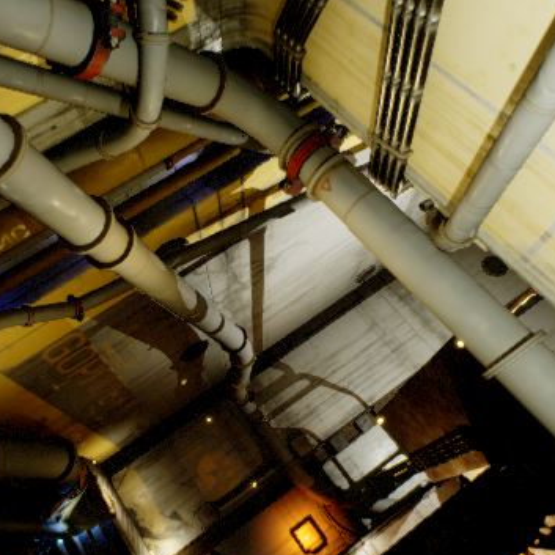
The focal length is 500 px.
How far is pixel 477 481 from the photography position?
902cm

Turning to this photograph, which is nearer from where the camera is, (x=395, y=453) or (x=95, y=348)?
(x=95, y=348)

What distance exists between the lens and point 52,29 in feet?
12.1

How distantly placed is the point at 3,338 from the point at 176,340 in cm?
466

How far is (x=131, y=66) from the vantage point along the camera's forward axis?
4394 mm

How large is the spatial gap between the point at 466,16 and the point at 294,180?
2392 millimetres

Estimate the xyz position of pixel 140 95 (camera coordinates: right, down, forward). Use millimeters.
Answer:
(-1269, -1659, 4552)

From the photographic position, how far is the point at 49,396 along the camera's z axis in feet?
31.1

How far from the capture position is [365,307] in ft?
58.3

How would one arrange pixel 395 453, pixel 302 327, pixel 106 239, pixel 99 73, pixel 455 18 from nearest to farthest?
pixel 455 18 → pixel 99 73 → pixel 106 239 → pixel 395 453 → pixel 302 327

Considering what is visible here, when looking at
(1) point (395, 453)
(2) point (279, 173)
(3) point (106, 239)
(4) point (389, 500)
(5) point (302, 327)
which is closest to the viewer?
(3) point (106, 239)

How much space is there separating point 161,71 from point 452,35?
2.33 m

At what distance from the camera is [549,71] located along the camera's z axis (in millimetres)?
3206

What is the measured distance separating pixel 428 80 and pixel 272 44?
7.30ft

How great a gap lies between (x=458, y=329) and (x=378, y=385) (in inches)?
476

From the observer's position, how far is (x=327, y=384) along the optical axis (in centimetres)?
1644

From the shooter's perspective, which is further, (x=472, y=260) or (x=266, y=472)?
(x=472, y=260)

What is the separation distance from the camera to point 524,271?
4655 millimetres

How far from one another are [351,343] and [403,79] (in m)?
13.4

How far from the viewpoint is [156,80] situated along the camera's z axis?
445cm

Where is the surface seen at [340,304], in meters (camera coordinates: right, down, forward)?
(2.06, 0.96, 17.74)

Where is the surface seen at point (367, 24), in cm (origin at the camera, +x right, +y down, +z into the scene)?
(73, -215, 454)

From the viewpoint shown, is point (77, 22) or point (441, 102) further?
point (441, 102)
